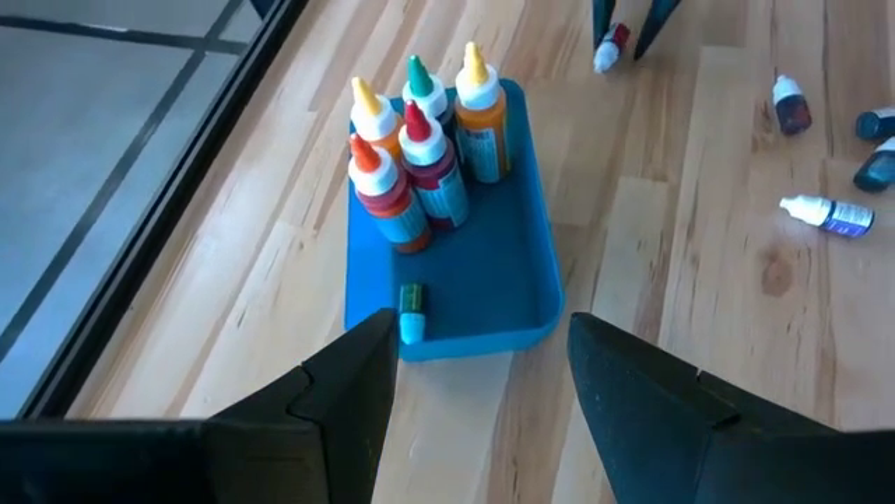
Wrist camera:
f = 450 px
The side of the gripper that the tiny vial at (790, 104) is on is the right.
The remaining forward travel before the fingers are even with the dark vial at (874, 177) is 20.1 centimeters.
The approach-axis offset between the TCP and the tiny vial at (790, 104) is 24.9 centimeters.
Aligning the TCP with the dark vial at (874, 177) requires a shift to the right.
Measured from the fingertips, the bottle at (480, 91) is 21.0 centimeters away.
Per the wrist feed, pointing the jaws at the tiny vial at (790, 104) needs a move up.
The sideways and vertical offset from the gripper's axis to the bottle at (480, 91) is 0.8 centimeters right and 5.5 centimeters up.
